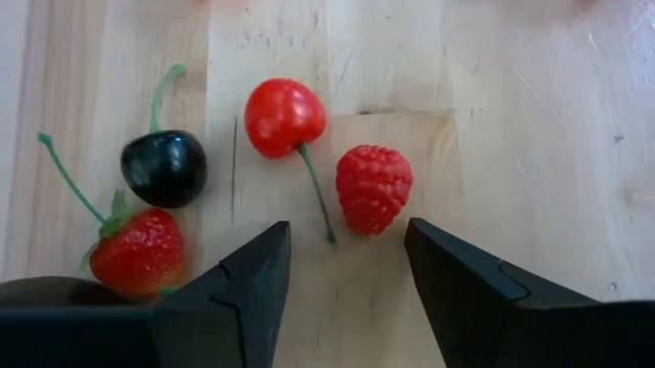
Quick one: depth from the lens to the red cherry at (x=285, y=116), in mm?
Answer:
102
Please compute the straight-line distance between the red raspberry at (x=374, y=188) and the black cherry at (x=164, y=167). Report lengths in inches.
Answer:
2.5
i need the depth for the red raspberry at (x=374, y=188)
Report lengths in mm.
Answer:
95
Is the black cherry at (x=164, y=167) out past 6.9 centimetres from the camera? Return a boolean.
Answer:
true
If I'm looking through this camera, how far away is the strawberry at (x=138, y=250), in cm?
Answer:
9.9
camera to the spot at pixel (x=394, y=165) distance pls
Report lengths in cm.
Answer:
9.6
